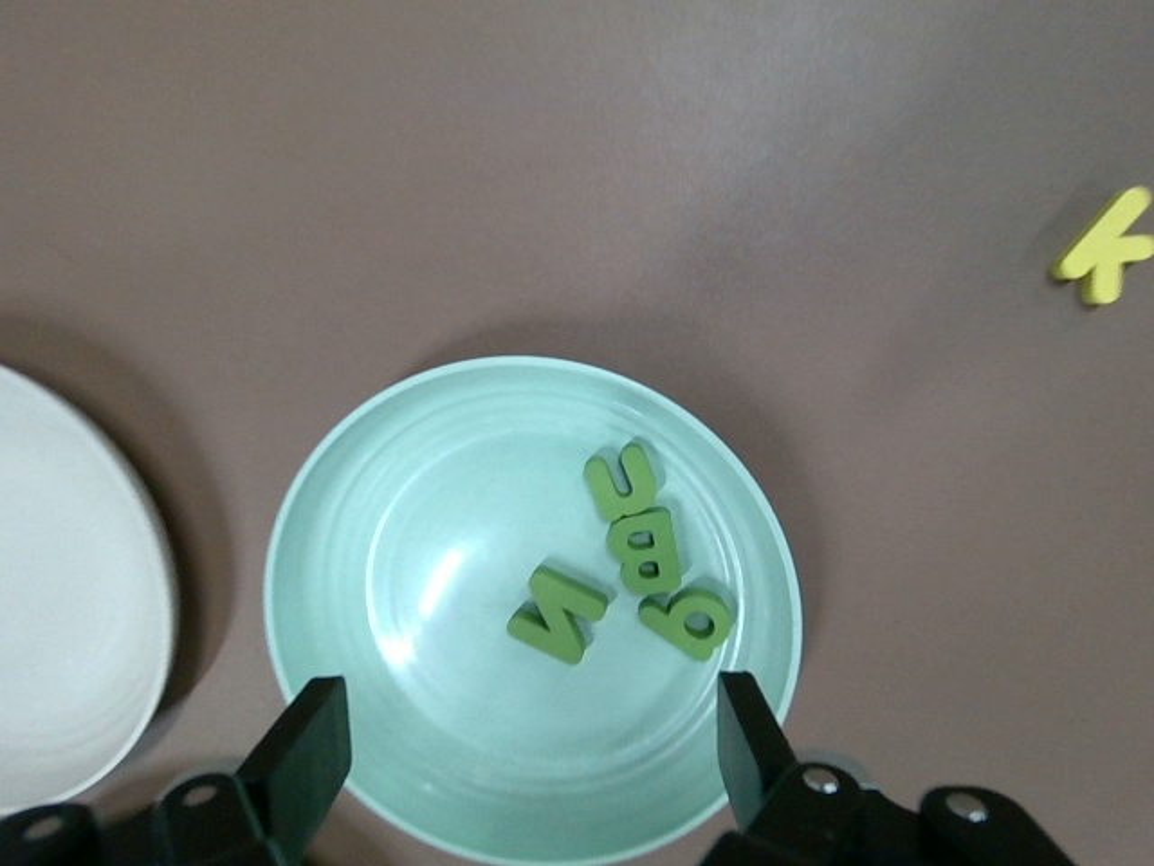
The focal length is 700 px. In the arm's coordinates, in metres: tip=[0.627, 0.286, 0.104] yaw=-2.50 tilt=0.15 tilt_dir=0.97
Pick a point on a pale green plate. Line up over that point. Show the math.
Pale green plate: pixel (345, 542)
Where the gripper would land: (588, 545)
Error right in the image ~ -0.096 m
Error up in the image ~ 0.000 m
Image right, in the arm's axes = (cos(yaw), sin(yaw)) = (cos(-2.50), sin(-2.50)) = (-0.801, -0.598)
Image up, in the arm's axes = (-sin(yaw), cos(yaw)) = (0.598, -0.801)
Move = error right * image right + error up * image up = -0.096 * (-0.801, -0.598) + 0.000 * (0.598, -0.801) = (0.077, 0.057) m
New position = tip + move = (0.627, 0.286) + (0.077, 0.057) = (0.704, 0.343) m
Length of the move = sqrt(0.077**2 + 0.057**2) = 0.096 m
Lined up before moving (within 0.02 m)? 0.096 >= 0.02, so no
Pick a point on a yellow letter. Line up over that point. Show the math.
Yellow letter: pixel (1104, 248)
Where the gripper would land: (588, 545)
Error right in the image ~ 0.172 m
Error up in the image ~ 0.109 m
Image right, in the arm's axes = (cos(yaw), sin(yaw)) = (cos(-2.50), sin(-2.50)) = (-0.801, -0.598)
Image up, in the arm's axes = (-sin(yaw), cos(yaw)) = (0.598, -0.801)
Move = error right * image right + error up * image up = 0.172 * (-0.801, -0.598) + 0.109 * (0.598, -0.801) = (-0.073, -0.190) m
New position = tip + move = (0.627, 0.286) + (-0.073, -0.190) = (0.554, 0.096) m
Length of the move = sqrt((-0.073)**2 + (-0.190)**2) = 0.204 m
Lined up before moving (within 0.02 m)? 0.204 >= 0.02, so no
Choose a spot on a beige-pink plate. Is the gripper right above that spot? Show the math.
Beige-pink plate: pixel (54, 596)
Where the gripper would land: (588, 545)
Error right in the image ~ -0.232 m
Error up in the image ~ -0.029 m
Image right, in the arm's axes = (cos(yaw), sin(yaw)) = (cos(-2.50), sin(-2.50)) = (-0.801, -0.598)
Image up, in the arm's axes = (-sin(yaw), cos(yaw)) = (0.598, -0.801)
Move = error right * image right + error up * image up = -0.232 * (-0.801, -0.598) + (-0.029) * (0.598, -0.801) = (0.168, 0.162) m
New position = tip + move = (0.627, 0.286) + (0.168, 0.162) = (0.795, 0.448) m
Length of the move = sqrt(0.168**2 + 0.162**2) = 0.233 m
Lined up (within 0.02 m)? 0.233 >= 0.02, so no
